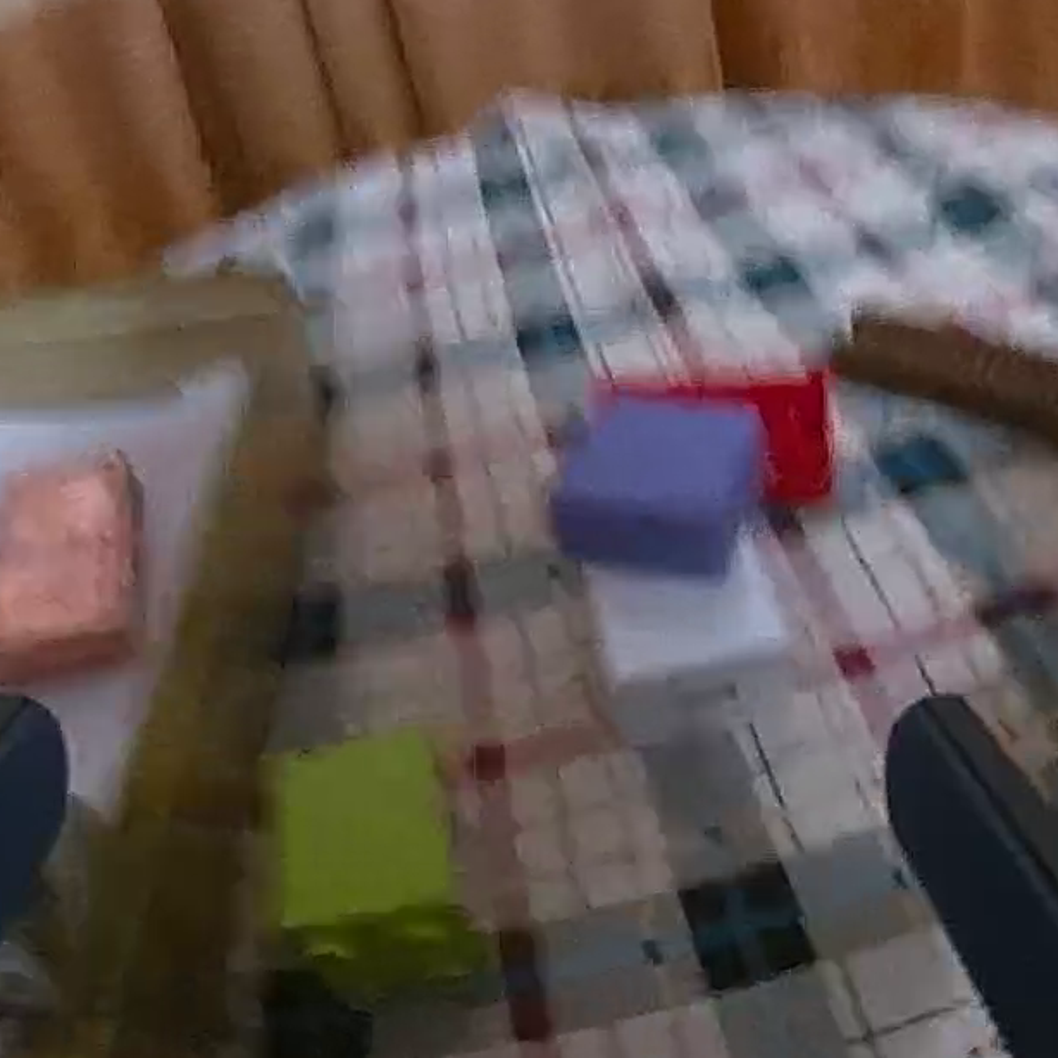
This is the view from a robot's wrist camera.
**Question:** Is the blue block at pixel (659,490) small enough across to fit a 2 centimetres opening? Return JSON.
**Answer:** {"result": false}

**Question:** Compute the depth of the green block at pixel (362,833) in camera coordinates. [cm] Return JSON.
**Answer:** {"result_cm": 17}

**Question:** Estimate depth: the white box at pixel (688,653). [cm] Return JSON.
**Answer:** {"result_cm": 20}

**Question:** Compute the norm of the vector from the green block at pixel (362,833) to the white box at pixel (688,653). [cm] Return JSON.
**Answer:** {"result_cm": 7}

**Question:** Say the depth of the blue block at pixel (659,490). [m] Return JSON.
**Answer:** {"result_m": 0.22}

